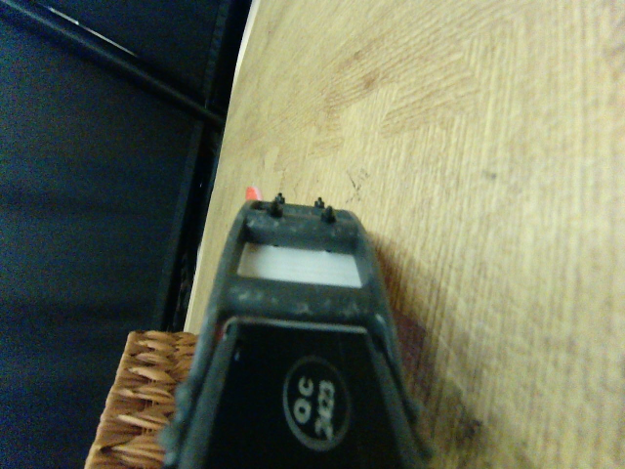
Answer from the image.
Input: How long would a straight line from the spot at pixel (593,366) to the spot at pixel (588,296) be, in cm? Format: JSON
Output: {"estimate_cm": 1.0}
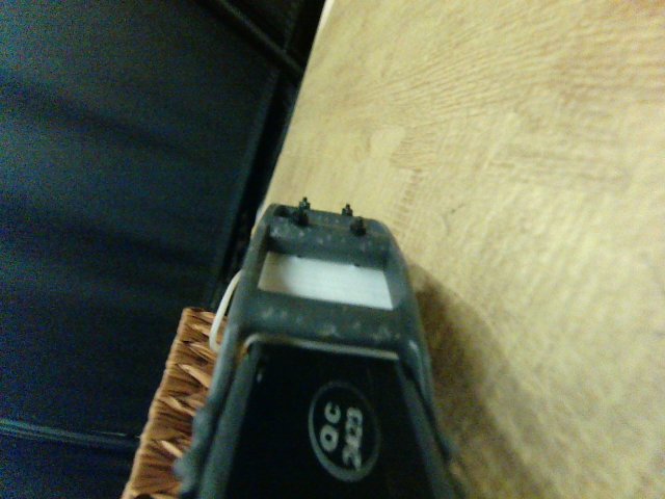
Input: How long would a straight line from the spot at pixel (431,314) to the spot at pixel (621,428) be, in cm? Format: JSON
Output: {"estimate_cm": 5.3}
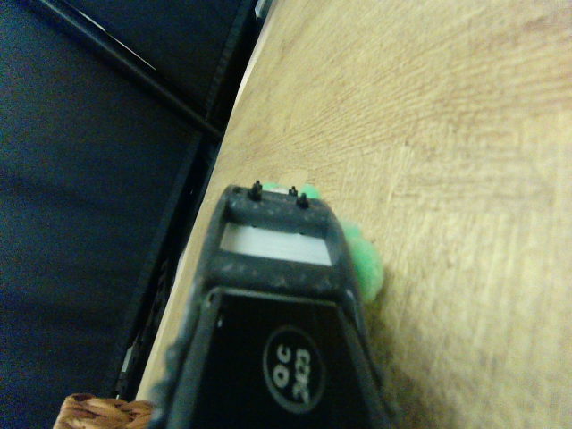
Input: How long would a straight line from the spot at pixel (14,47) to the spot at pixel (216,68) be, in cm? Format: JSON
Output: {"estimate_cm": 36.6}
